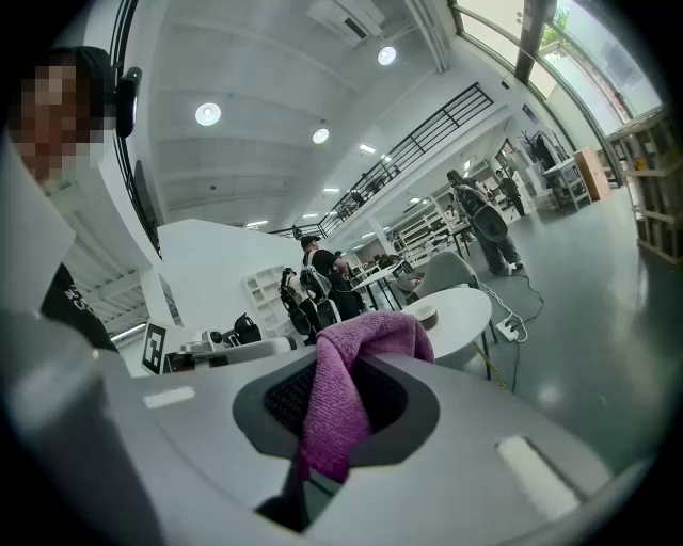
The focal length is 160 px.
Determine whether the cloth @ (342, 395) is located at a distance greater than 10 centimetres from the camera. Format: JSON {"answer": false}
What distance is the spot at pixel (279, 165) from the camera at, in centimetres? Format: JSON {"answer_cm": 462.5}
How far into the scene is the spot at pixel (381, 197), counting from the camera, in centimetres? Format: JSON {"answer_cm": 485.4}
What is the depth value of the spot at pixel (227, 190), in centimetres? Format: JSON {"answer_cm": 453.2}
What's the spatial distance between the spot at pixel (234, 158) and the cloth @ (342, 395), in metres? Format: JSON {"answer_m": 5.802}
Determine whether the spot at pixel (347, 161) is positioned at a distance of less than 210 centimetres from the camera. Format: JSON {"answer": false}
